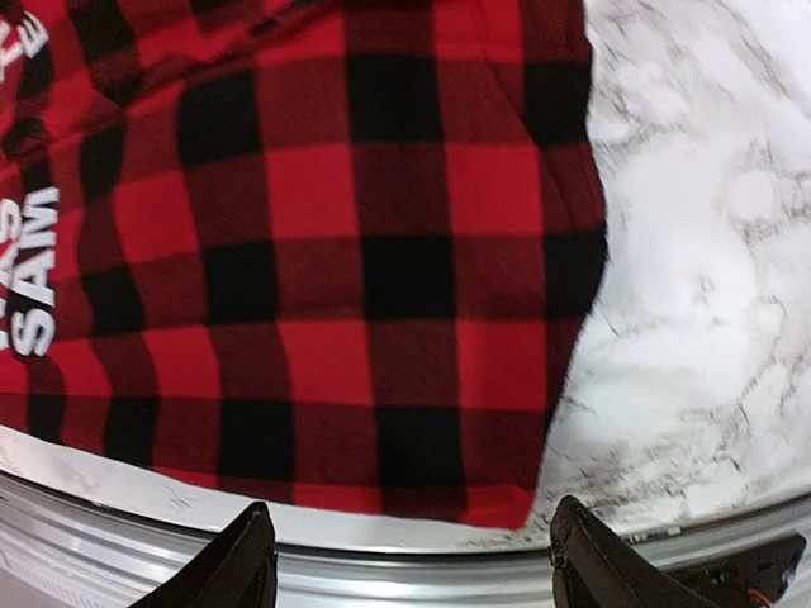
[request] how to center the jaws on the metal rail @ (380,570)? left or right, up or down, how much
A. 0.7 in to the left and 5.9 in down B. 0.7 in to the left and 5.9 in up
[reply] A
[request] After going 2 in forward, am I still short of the metal rail @ (380,570)?
A. Yes B. No
[reply] A
